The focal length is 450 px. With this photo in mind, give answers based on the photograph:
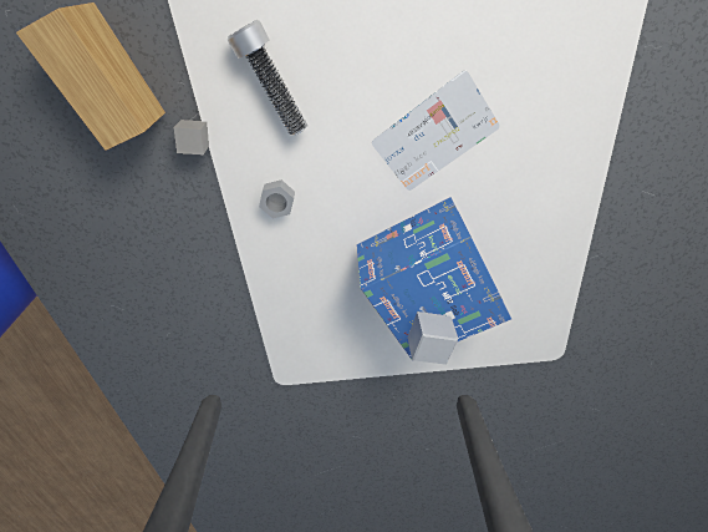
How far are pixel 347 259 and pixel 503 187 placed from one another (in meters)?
0.15

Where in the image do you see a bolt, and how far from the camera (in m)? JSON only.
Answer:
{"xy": [268, 74], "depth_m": 0.297}

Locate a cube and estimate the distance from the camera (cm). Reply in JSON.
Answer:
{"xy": [432, 338], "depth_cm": 33.7}

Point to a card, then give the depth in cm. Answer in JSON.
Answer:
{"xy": [437, 131], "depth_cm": 34.3}

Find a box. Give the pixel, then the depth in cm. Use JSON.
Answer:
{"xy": [429, 274], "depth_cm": 33.9}

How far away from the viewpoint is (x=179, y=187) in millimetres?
363

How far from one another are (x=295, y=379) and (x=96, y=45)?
356 mm

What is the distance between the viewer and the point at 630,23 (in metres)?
0.31

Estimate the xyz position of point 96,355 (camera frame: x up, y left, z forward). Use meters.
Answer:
(-0.094, 0.270, 0.465)

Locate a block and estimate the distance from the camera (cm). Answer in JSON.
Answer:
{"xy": [92, 72], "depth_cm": 27.0}

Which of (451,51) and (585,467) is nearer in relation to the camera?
(451,51)

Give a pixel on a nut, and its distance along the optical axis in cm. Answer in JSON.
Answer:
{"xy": [276, 208], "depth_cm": 36.7}

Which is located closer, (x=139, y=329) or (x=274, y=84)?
(x=274, y=84)

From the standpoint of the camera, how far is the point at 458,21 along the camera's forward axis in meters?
0.30

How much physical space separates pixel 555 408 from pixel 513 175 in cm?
32.4

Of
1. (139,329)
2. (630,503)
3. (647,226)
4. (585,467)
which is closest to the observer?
(647,226)

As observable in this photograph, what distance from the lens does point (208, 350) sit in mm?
468

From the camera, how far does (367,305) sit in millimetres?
439

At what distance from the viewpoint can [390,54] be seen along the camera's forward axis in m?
0.31

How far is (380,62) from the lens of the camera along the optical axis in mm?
314

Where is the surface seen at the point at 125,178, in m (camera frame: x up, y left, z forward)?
(0.070, 0.185, 0.357)

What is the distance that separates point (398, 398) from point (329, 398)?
0.08m

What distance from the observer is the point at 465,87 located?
1.069 ft
